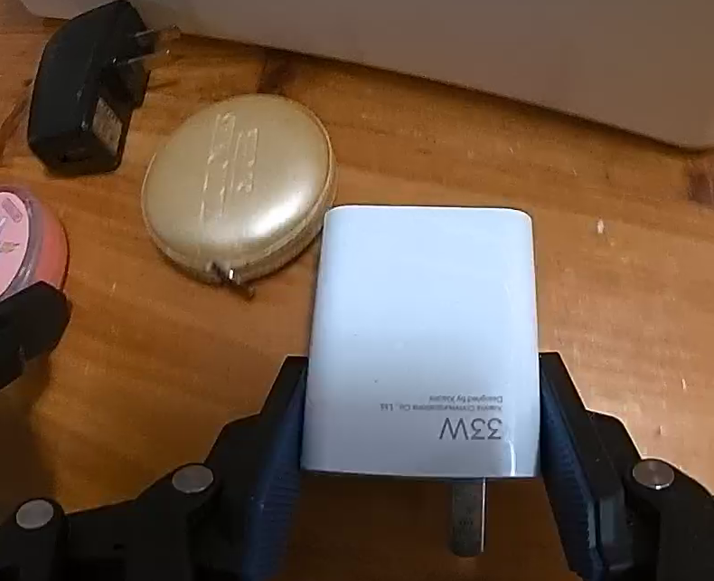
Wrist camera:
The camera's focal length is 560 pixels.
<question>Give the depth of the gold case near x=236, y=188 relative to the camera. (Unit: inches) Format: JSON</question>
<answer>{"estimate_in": 5.2}</answer>
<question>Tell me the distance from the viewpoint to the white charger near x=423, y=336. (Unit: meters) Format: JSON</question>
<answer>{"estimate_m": 0.103}</answer>
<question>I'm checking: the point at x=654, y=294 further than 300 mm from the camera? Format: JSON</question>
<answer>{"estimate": false}</answer>
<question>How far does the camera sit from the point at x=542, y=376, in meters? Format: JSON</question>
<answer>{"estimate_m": 0.103}</answer>
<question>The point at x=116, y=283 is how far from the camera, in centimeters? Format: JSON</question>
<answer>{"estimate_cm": 14.6}</answer>
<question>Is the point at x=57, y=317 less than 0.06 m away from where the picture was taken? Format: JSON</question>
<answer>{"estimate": false}</answer>
